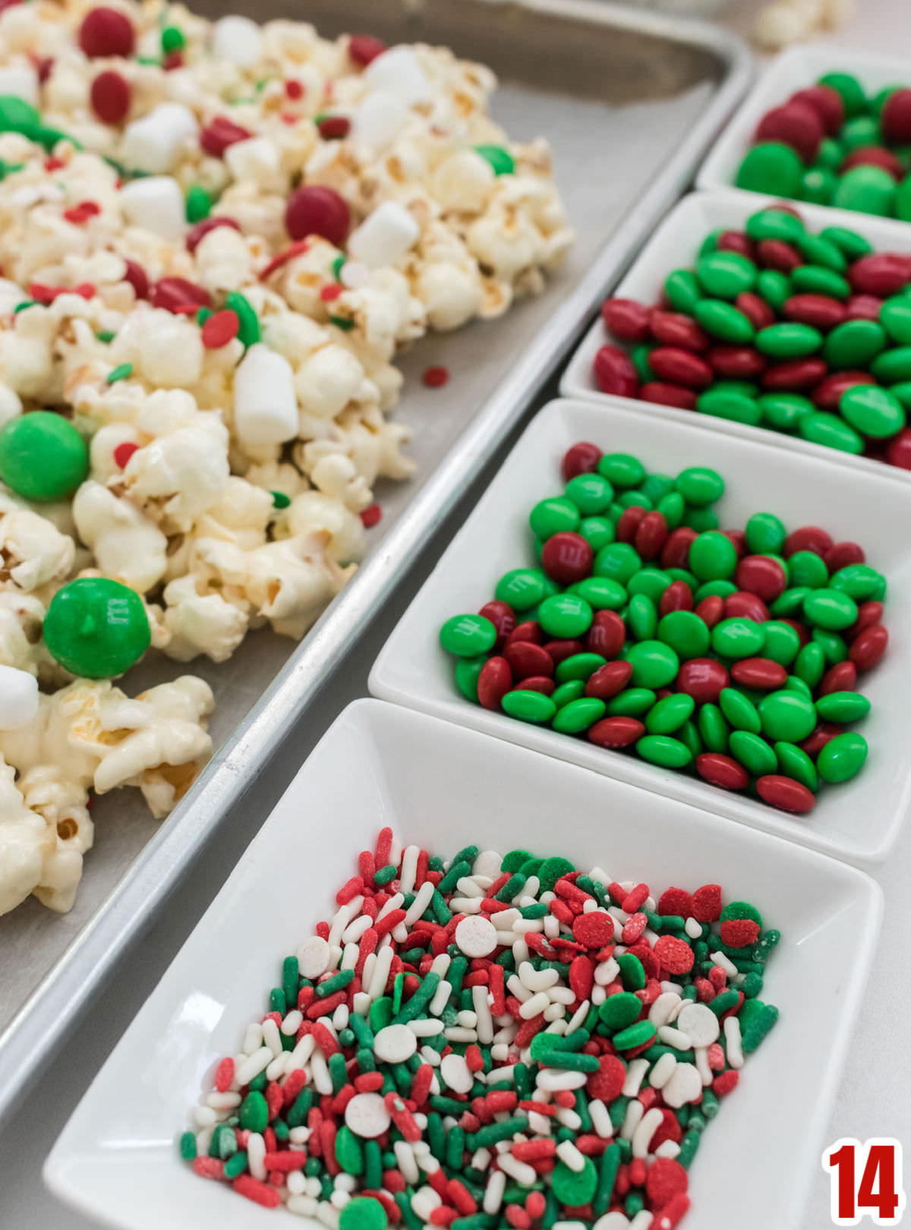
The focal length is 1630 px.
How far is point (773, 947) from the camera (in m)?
0.209
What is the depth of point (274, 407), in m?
0.253
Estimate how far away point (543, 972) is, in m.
0.205
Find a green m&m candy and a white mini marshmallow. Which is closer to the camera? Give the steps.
Green m&m candy: at (96, 628), depth ≈ 22.8 cm
White mini marshmallow: at (264, 398), depth ≈ 25.4 cm
Depths: 22.8 < 25.4
Answer: green m&m candy
